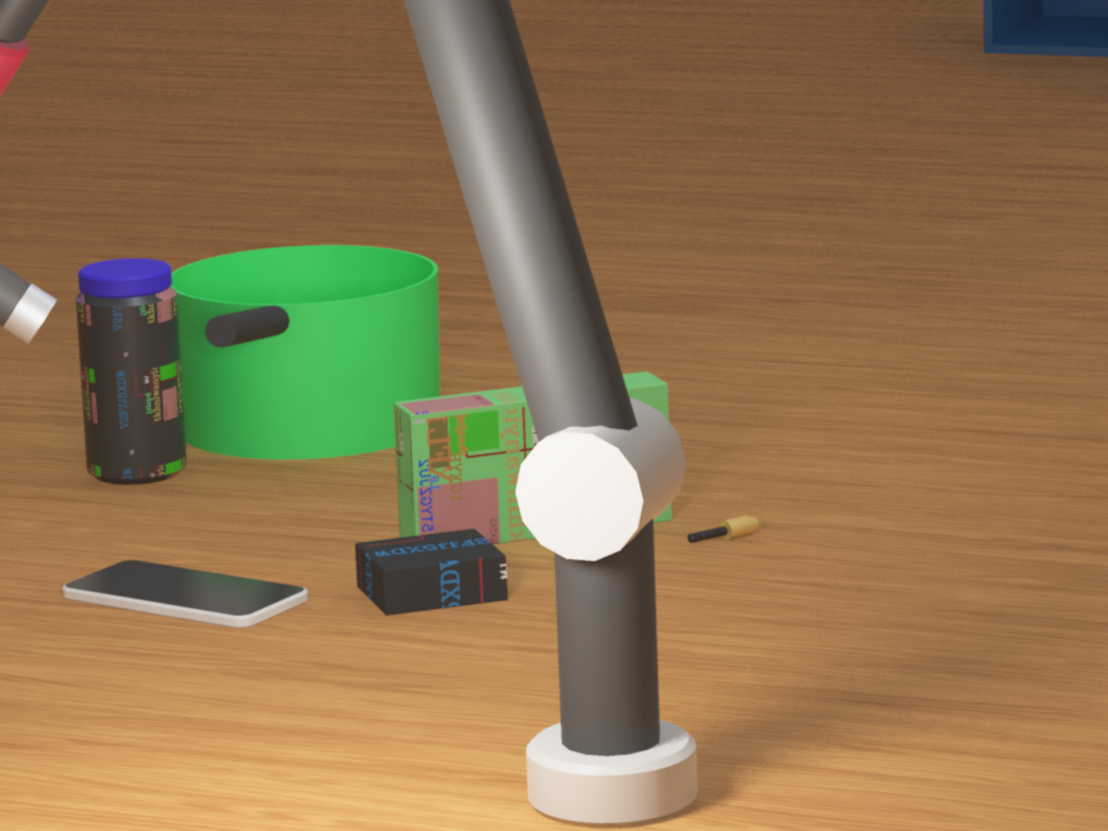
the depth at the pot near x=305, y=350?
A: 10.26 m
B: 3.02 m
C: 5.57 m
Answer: B
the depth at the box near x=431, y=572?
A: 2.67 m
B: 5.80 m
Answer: A
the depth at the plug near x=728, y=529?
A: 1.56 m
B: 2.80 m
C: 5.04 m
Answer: B
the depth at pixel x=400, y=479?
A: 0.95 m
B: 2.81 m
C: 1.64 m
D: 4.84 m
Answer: B
